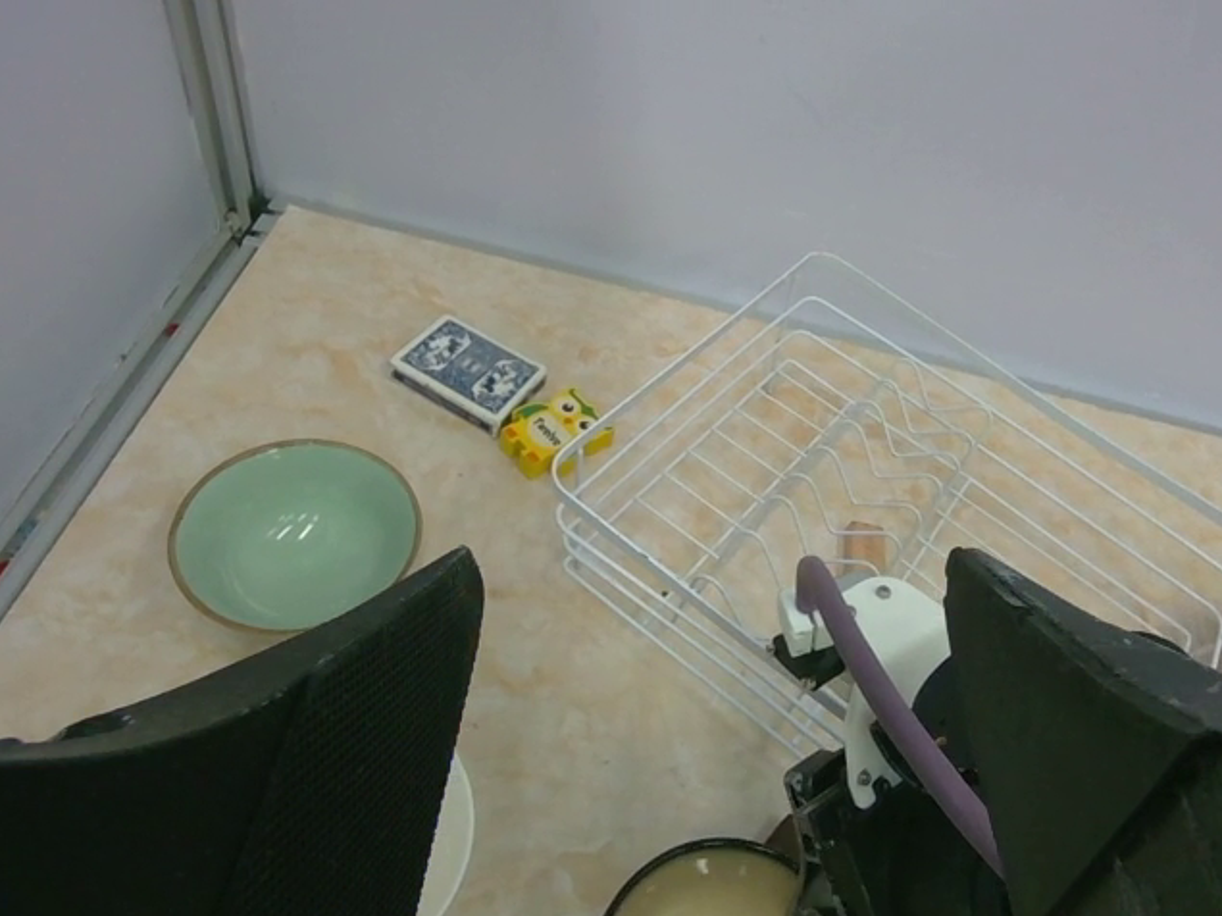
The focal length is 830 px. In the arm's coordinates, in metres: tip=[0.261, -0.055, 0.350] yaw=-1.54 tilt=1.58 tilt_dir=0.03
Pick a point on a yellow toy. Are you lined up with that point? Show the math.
Yellow toy: pixel (555, 432)
Spot straight below the gripper: below the image
Gap right in the image ≈ -0.031 m
Gap up in the image ≈ 0.307 m
Image right, in the arm's axes = (cos(yaw), sin(yaw)) = (cos(-1.54), sin(-1.54)) = (0.031, -1.000)
Image up, in the arm's axes = (-sin(yaw), cos(yaw)) = (1.000, 0.031)
Move = gap right × image right + gap up × image up = -0.031 × (0.031, -1.000) + 0.307 × (1.000, 0.031) = (0.306, 0.041) m
New position = tip + move = (0.261, -0.055) + (0.306, 0.041) = (0.567, -0.014) m
Length of the move = √(0.306² + 0.041²) = 0.309 m
Lined up (within 0.02 m)? 0.309 ≥ 0.02, so no
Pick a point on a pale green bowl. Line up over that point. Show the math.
Pale green bowl: pixel (295, 534)
Spot straight below the gripper: below the image
Gap right in the image ≈ -0.164 m
Gap up in the image ≈ 0.193 m
Image right, in the arm's axes = (cos(yaw), sin(yaw)) = (cos(-1.54), sin(-1.54)) = (0.031, -1.000)
Image up, in the arm's axes = (-sin(yaw), cos(yaw)) = (1.000, 0.031)
Move = gap right × image right + gap up × image up = -0.164 × (0.031, -1.000) + 0.193 × (1.000, 0.031) = (0.188, 0.170) m
New position = tip + move = (0.261, -0.055) + (0.188, 0.170) = (0.449, 0.115) m
Length of the move = √(0.188² + 0.170²) = 0.253 m
Lined up to begin with (within 0.02 m)? 0.253 ≥ 0.02, so no
